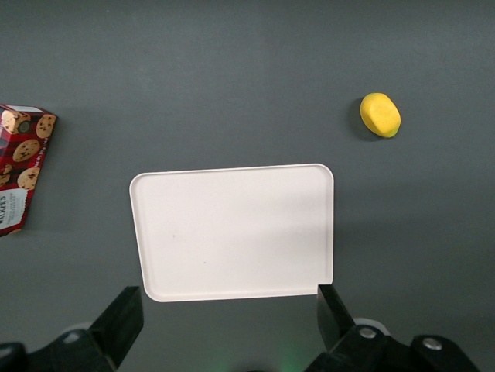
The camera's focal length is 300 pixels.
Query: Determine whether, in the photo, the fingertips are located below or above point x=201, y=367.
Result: above
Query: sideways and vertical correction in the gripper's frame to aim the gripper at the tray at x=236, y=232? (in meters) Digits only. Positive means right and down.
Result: [-0.01, 0.10]
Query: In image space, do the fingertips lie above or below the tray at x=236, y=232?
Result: below
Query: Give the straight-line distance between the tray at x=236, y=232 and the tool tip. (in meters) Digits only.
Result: 0.42
